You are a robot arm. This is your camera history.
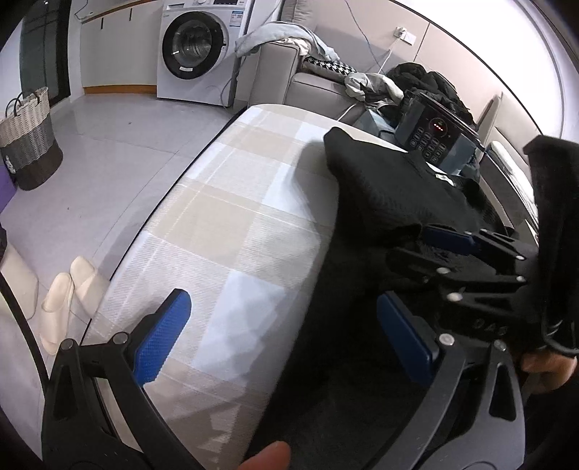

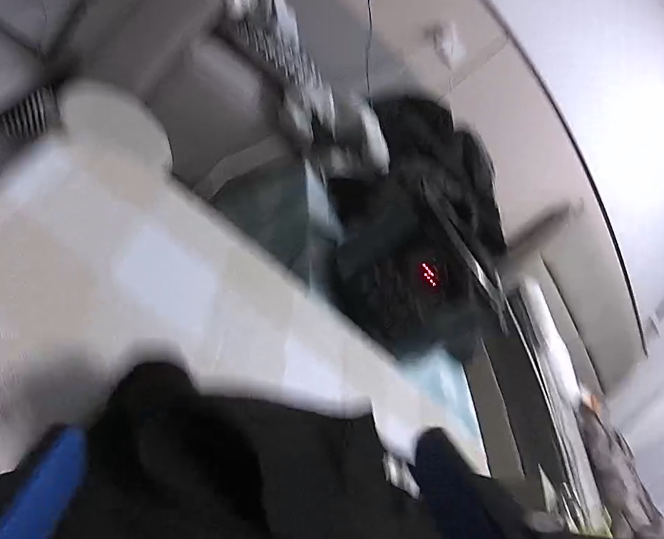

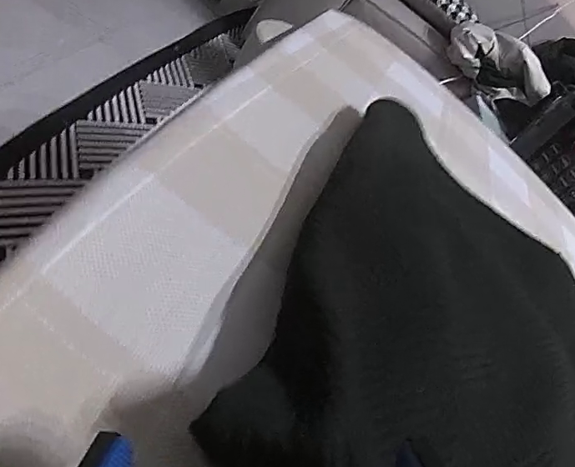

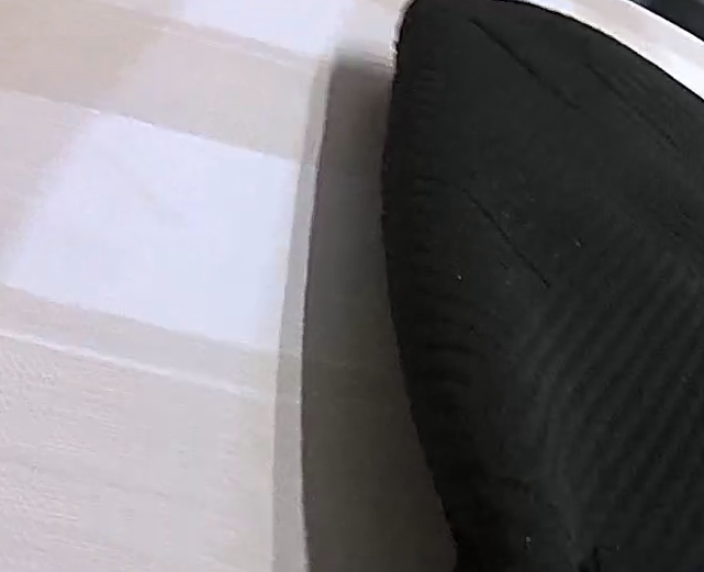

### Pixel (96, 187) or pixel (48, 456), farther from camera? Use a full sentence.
Depth comparison of pixel (96, 187) and pixel (48, 456): the farther is pixel (96, 187).

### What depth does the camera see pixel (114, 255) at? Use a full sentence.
The estimated depth of pixel (114, 255) from the camera is 18.5 centimeters.

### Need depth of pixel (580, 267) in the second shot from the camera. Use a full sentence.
In camera coordinates, pixel (580, 267) in the second shot has a depth of 277.7 centimeters.

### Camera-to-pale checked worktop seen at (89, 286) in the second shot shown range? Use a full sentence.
The z-distance from the camera to the pale checked worktop seen at (89, 286) in the second shot shown is 23.2 centimeters.

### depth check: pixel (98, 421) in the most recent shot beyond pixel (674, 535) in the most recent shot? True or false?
true

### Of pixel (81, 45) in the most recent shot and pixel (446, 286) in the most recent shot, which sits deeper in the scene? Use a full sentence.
Comparing pixel (446, 286) in the most recent shot and pixel (81, 45) in the most recent shot, the more distant object is pixel (81, 45) in the most recent shot.

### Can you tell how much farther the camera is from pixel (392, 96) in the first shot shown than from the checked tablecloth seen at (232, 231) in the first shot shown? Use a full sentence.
Pixel (392, 96) in the first shot shown sits deeper in the scene than the checked tablecloth seen at (232, 231) in the first shot shown, by 81.7 centimeters.

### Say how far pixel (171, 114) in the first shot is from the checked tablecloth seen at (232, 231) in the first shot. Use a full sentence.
The distance from pixel (171, 114) in the first shot to the checked tablecloth seen at (232, 231) in the first shot is 182.8 centimeters.

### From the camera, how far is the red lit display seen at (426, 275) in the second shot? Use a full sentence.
The red lit display seen at (426, 275) in the second shot sits 71.3 centimeters from the camera.

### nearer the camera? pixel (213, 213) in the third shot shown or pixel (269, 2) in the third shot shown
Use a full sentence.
Of pixel (213, 213) in the third shot shown and pixel (269, 2) in the third shot shown, the one in front from the camera's view is pixel (213, 213) in the third shot shown.

